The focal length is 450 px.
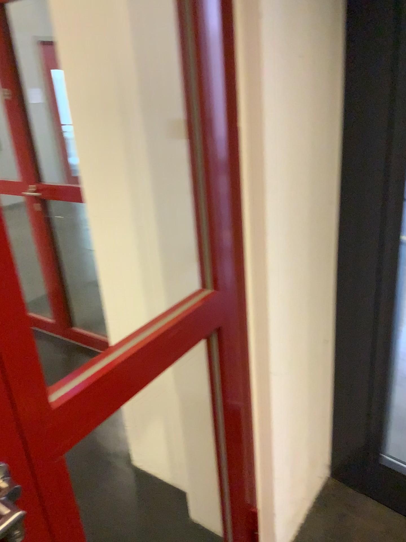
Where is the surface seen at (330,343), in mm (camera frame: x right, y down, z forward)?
(444, 270, 1562)

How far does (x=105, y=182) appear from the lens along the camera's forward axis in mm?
1512

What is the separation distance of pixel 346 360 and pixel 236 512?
2.06ft

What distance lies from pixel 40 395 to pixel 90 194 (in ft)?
3.07

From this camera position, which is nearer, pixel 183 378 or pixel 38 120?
pixel 183 378

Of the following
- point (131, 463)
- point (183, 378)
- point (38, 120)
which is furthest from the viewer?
point (38, 120)

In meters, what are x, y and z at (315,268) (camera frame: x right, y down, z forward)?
(0.36, 0.01, 1.43)

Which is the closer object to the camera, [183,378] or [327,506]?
[183,378]

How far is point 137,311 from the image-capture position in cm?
154

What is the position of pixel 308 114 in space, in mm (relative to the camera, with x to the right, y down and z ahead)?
(282, -399, 1191)

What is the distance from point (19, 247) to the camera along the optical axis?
230 cm

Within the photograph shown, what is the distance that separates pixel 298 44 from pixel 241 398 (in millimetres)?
901

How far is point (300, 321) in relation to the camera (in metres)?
1.29

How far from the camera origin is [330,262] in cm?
143

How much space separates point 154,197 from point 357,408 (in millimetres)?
1091

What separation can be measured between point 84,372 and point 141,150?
0.71 m

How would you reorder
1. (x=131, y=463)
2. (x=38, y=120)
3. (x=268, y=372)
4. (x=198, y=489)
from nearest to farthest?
(x=268, y=372), (x=198, y=489), (x=131, y=463), (x=38, y=120)

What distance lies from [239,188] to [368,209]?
0.58 meters

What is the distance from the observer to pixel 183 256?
1.26 meters

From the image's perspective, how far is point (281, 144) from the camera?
1068 mm

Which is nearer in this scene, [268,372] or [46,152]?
[268,372]

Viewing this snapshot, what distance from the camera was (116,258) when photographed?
1568 millimetres

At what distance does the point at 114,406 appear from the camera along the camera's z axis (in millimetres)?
832
